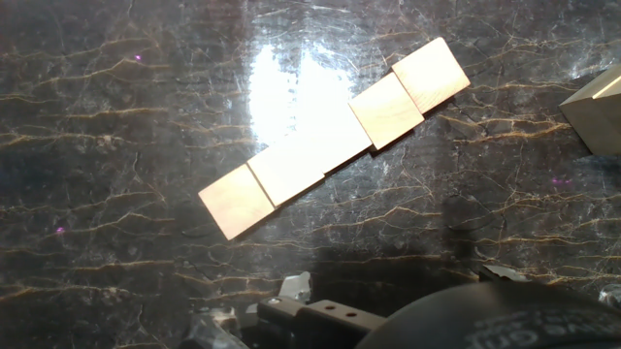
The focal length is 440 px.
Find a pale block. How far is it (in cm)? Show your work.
Location: (384, 108)
Edge pixels: (369, 87), (401, 135)
Span in pixels = √((401 − 369)² + (135 − 87)²) = 58 px
Actual span ≈ 4.9 cm
Depth = focal length × actual span / span in pixels = 440 × 4.9 / 58 = 37.2 cm
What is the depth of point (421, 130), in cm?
42.3
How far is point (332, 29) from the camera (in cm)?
42.2
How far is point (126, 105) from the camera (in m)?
0.424
